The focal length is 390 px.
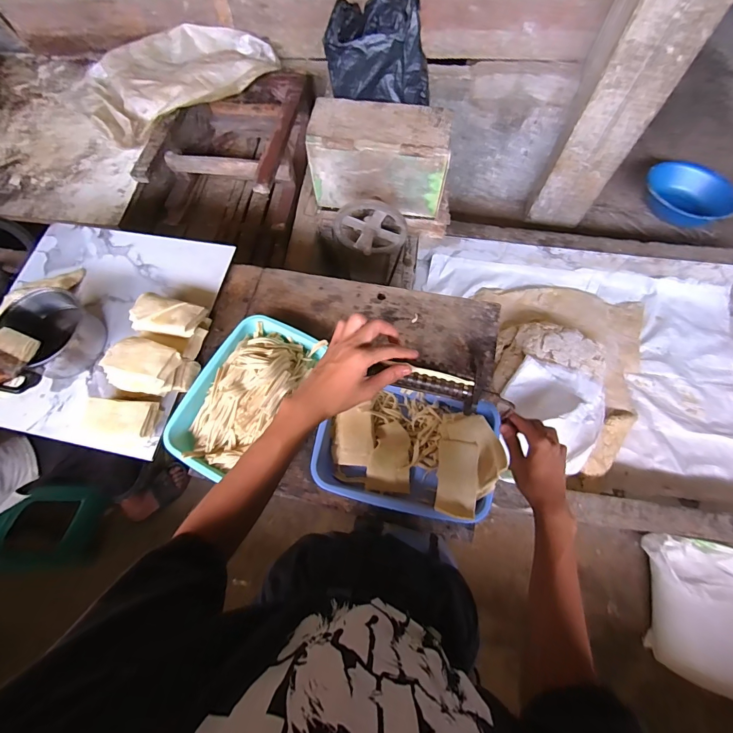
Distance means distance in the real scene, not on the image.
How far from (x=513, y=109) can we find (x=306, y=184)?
961 mm

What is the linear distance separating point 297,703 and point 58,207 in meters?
1.60

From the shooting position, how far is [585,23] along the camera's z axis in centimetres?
132.8

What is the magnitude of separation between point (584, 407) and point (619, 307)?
74.6 cm

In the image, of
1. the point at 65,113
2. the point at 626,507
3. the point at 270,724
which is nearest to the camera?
the point at 270,724

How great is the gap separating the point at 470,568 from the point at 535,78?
6.146 feet

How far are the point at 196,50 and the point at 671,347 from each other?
2.24 m

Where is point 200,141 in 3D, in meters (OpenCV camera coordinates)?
(-0.654, -0.890, 1.523)

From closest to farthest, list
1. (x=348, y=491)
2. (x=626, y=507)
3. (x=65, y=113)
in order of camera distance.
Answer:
(x=348, y=491) → (x=626, y=507) → (x=65, y=113)

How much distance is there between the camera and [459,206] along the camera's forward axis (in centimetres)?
206.8

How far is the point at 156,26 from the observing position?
1410 millimetres

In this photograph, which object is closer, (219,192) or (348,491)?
(348,491)

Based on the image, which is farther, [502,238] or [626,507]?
[502,238]

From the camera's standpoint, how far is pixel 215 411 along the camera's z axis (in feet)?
2.34

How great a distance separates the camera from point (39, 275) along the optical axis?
2.919ft

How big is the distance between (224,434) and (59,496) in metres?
0.89

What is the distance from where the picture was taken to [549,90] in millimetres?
1498

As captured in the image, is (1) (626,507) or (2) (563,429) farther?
(2) (563,429)

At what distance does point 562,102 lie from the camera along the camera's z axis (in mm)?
1517

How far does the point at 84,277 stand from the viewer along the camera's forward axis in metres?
0.89

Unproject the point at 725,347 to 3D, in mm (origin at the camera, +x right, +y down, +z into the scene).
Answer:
(1510, -79, 1618)

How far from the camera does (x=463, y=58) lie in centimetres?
146.0

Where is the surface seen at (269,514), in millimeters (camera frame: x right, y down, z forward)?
(-367, 559, 1450)
